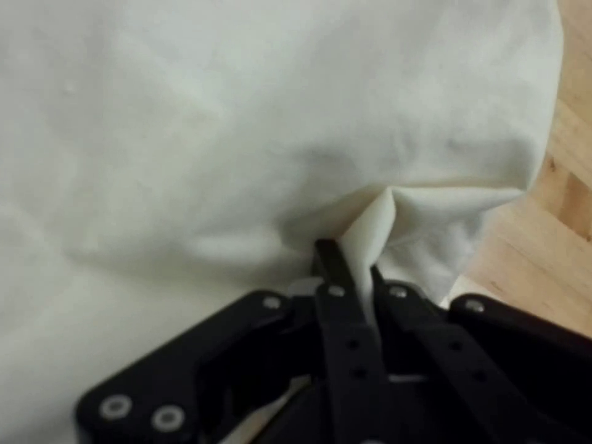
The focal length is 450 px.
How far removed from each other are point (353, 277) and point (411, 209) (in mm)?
49

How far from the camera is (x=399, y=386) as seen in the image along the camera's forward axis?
0.306 ft

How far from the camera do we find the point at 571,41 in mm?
245

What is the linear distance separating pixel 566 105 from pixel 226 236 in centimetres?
19.4

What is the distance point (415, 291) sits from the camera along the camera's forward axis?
5.19 inches

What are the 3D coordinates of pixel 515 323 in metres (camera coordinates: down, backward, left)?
(0.025, -0.116, -0.054)

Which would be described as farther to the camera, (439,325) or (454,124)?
(454,124)

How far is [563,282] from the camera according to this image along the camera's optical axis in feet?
0.83

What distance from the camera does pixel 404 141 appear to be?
0.595ft

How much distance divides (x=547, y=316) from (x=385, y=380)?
0.658 feet

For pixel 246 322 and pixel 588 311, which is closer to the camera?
pixel 246 322

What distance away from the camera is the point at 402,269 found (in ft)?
0.63

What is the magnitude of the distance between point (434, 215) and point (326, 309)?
82 millimetres

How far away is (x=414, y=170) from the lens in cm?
18.4

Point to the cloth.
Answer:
(81, 153)

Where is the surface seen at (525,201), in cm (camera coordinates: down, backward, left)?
(-1.0, -23.8, -11.5)

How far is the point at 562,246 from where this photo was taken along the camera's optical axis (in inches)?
9.91

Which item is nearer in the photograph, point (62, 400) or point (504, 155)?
point (62, 400)
